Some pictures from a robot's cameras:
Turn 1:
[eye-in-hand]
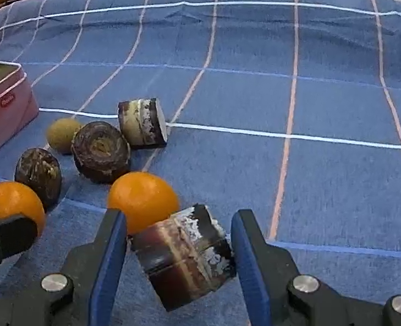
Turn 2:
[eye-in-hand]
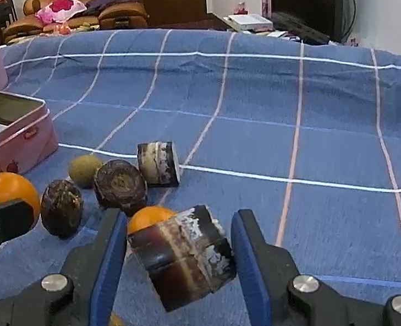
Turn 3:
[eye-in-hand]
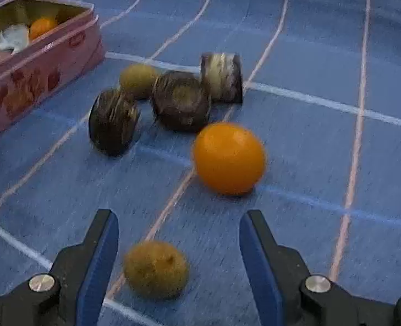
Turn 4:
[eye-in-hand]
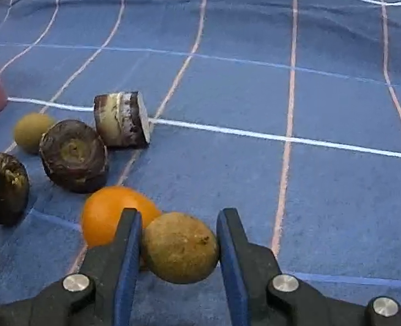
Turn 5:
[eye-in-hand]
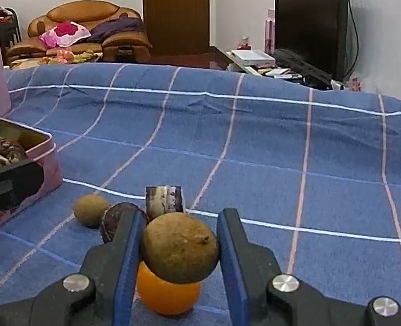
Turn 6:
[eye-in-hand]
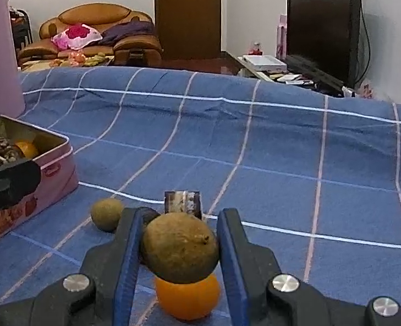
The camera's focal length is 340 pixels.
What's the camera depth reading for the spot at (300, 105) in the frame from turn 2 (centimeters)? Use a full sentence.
The spot at (300, 105) in the frame from turn 2 appears at a camera distance of 35.4 centimetres.
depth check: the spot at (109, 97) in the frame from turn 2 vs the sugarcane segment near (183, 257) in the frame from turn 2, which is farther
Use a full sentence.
Between the spot at (109, 97) in the frame from turn 2 and the sugarcane segment near (183, 257) in the frame from turn 2, the object deeper in the scene is the spot at (109, 97) in the frame from turn 2.
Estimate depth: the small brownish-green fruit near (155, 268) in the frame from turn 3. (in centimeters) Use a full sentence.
The small brownish-green fruit near (155, 268) in the frame from turn 3 sits 13.1 centimetres from the camera.
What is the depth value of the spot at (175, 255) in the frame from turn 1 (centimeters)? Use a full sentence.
The scene depth at the spot at (175, 255) in the frame from turn 1 is 11.0 centimetres.
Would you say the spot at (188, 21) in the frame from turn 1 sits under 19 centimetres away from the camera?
No.
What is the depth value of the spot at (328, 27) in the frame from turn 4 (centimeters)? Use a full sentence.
Looking through the camera, the spot at (328, 27) in the frame from turn 4 is about 27.8 centimetres away.
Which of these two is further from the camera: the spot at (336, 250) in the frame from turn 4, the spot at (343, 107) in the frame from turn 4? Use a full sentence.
Given the spot at (336, 250) in the frame from turn 4 and the spot at (343, 107) in the frame from turn 4, the farther one from the lens is the spot at (343, 107) in the frame from turn 4.
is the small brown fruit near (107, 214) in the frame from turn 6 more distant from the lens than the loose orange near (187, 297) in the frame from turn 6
Yes.
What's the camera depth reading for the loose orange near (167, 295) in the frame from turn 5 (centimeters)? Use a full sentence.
The depth of the loose orange near (167, 295) in the frame from turn 5 is 17.8 centimetres.
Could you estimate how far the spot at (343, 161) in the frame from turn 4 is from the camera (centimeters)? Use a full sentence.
Along the camera's viewing axis, the spot at (343, 161) in the frame from turn 4 is 19.6 centimetres out.
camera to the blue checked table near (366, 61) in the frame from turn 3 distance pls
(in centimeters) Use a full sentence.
Seen from the camera, the blue checked table near (366, 61) in the frame from turn 3 lies at a depth of 27.7 centimetres.
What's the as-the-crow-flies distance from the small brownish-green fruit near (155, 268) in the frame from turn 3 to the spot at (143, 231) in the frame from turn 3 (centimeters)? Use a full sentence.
Measured point to point, the small brownish-green fruit near (155, 268) in the frame from turn 3 and the spot at (143, 231) in the frame from turn 3 are 3.7 centimetres apart.
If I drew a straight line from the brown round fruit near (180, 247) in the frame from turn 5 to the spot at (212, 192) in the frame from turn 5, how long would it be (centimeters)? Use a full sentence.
Going straight from the brown round fruit near (180, 247) in the frame from turn 5 to the spot at (212, 192) in the frame from turn 5 covers 20.2 centimetres.
